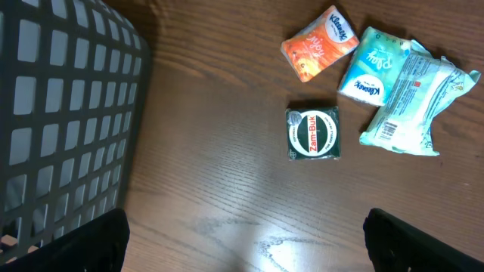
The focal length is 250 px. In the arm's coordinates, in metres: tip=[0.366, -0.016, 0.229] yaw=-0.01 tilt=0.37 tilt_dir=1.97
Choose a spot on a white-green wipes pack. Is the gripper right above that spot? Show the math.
White-green wipes pack: pixel (432, 82)
Spot straight below the gripper: (270, 140)
Error right in the image ≈ 0.169 m
Error up in the image ≈ 0.072 m
Image right, in the arm's axes = (cos(yaw), sin(yaw)) = (cos(-0.01), sin(-0.01)) = (1.000, -0.010)
Image up, in the arm's axes = (-sin(yaw), cos(yaw)) = (0.010, 1.000)
Move = error right * image right + error up * image up = 0.169 * (1.000, -0.010) + 0.072 * (0.010, 1.000) = (0.170, 0.070) m
Goal = tip + move = (0.366, -0.016) + (0.170, 0.070) = (0.536, 0.054) m
Distance to move = sqrt(0.170^2 + 0.070^2) = 0.184 m
Lined up (within 0.02 m)? 0.184 >= 0.02, so no
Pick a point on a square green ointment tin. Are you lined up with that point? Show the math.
Square green ointment tin: pixel (313, 124)
Spot straight below the gripper: (270, 140)
Error right in the image ≈ 0.052 m
Error up in the image ≈ 0.025 m
Image right, in the arm's axes = (cos(yaw), sin(yaw)) = (cos(-0.01), sin(-0.01)) = (1.000, -0.010)
Image up, in the arm's axes = (-sin(yaw), cos(yaw)) = (0.010, 1.000)
Move = error right * image right + error up * image up = 0.052 * (1.000, -0.010) + 0.025 * (0.010, 1.000) = (0.052, 0.024) m
Goal = tip + move = (0.366, -0.016) + (0.052, 0.024) = (0.418, 0.008) m
Distance to move = sqrt(0.052^2 + 0.024^2) = 0.057 m
Lined up (within 0.02 m)? 0.057 >= 0.02, so no
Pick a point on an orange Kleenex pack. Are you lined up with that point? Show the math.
Orange Kleenex pack: pixel (327, 41)
Spot straight below the gripper: (270, 140)
Error right in the image ≈ 0.061 m
Error up in the image ≈ 0.117 m
Image right, in the arm's axes = (cos(yaw), sin(yaw)) = (cos(-0.01), sin(-0.01)) = (1.000, -0.010)
Image up, in the arm's axes = (-sin(yaw), cos(yaw)) = (0.010, 1.000)
Move = error right * image right + error up * image up = 0.061 * (1.000, -0.010) + 0.117 * (0.010, 1.000) = (0.062, 0.116) m
Goal = tip + move = (0.366, -0.016) + (0.062, 0.116) = (0.428, 0.100) m
Distance to move = sqrt(0.062^2 + 0.116^2) = 0.132 m
Lined up (within 0.02 m)? 0.132 >= 0.02, so no
